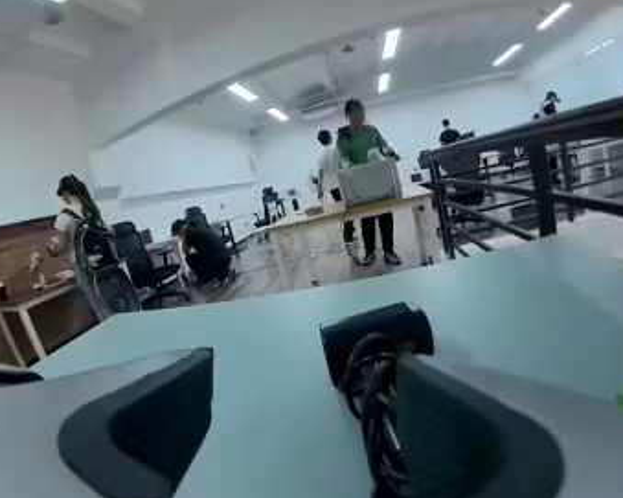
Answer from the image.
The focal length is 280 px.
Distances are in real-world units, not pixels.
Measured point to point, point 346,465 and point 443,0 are 2799 millimeters apart.
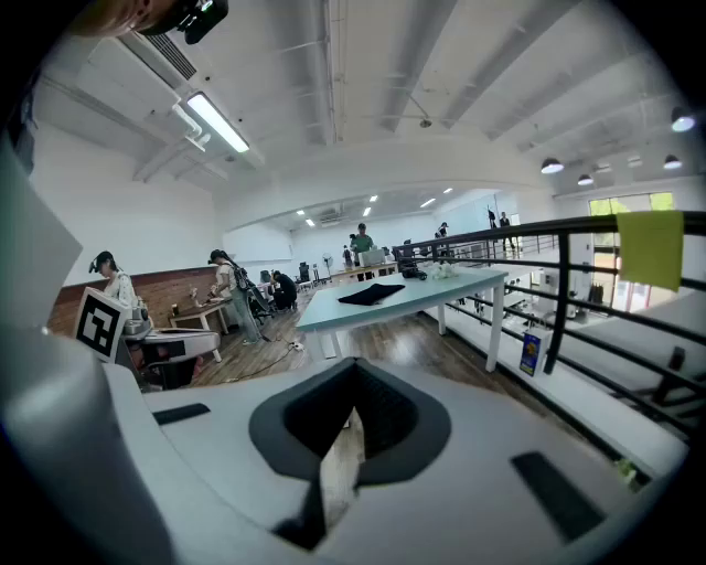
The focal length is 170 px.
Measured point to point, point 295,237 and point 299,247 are 384 millimeters apart.
